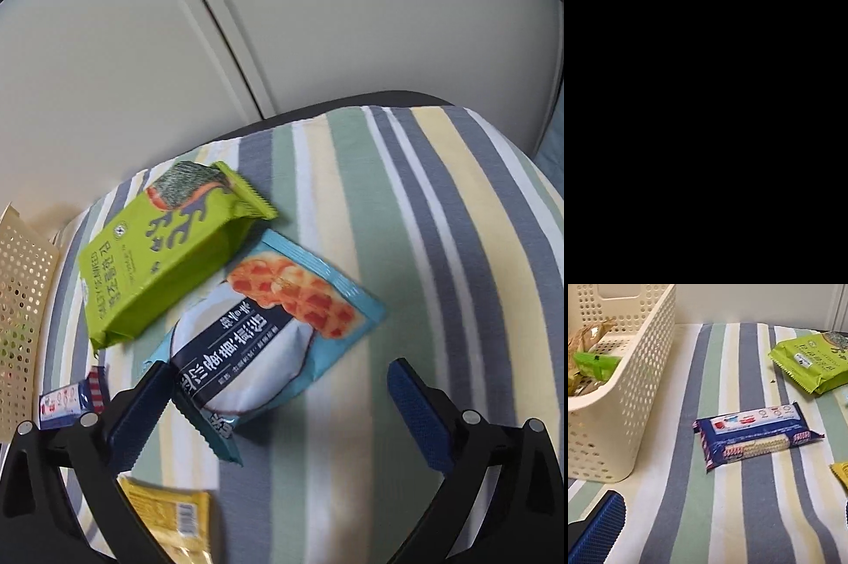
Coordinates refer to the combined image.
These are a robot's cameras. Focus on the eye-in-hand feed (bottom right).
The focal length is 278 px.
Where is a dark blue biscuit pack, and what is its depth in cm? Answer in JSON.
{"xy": [757, 433], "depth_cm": 25.2}
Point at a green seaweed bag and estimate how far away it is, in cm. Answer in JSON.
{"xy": [821, 361], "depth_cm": 32.8}
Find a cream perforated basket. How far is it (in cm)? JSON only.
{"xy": [629, 409], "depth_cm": 20.4}
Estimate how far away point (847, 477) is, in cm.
23.7
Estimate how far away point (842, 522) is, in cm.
19.1
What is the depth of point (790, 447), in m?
0.27
